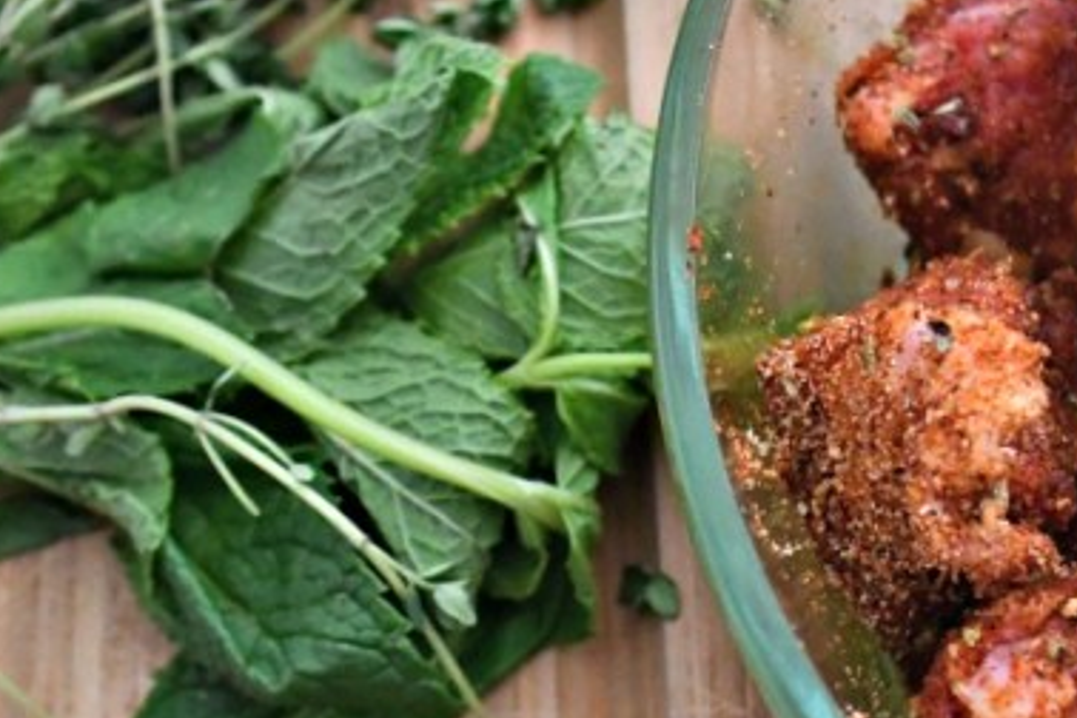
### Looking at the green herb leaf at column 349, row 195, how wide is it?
about 2.0 cm

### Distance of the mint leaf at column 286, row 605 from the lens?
about 32.1 cm

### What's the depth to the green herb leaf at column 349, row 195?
about 32.8 cm

